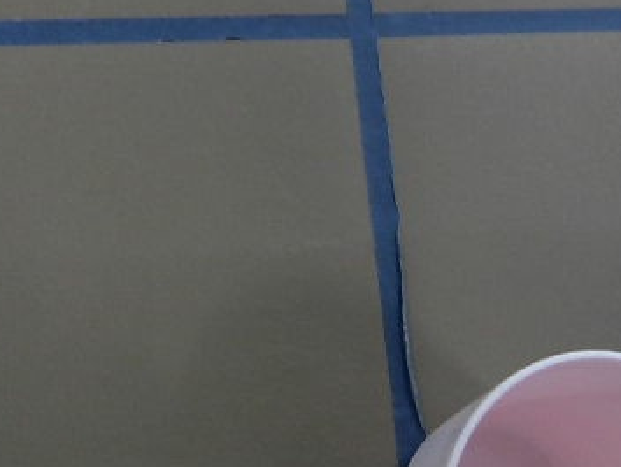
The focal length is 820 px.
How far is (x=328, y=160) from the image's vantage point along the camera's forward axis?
27.8 cm

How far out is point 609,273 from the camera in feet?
0.91

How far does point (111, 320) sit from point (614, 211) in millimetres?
174

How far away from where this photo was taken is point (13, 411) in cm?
24.9

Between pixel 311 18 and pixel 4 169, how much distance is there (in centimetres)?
11.7

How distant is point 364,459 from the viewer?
256 millimetres

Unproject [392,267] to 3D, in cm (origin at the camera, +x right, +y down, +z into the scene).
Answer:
(2.7, 1.1, 27.1)

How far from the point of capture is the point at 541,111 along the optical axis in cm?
29.1

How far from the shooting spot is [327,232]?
27.2cm

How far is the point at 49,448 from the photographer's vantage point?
24.8 cm

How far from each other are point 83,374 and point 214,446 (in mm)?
45

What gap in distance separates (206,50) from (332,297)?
97 mm

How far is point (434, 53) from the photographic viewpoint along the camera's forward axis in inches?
11.51

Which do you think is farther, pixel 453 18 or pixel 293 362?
pixel 453 18

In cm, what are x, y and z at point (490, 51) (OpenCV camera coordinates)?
(6.6, -6.7, 29.5)

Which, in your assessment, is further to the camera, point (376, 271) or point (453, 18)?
point (453, 18)

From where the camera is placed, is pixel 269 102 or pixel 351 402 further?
pixel 269 102

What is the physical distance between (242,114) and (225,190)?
0.03m

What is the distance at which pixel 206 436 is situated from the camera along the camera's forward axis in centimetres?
25.3

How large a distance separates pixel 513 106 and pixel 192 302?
0.436 feet

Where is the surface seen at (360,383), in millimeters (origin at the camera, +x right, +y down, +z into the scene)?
(16, 47, 262)
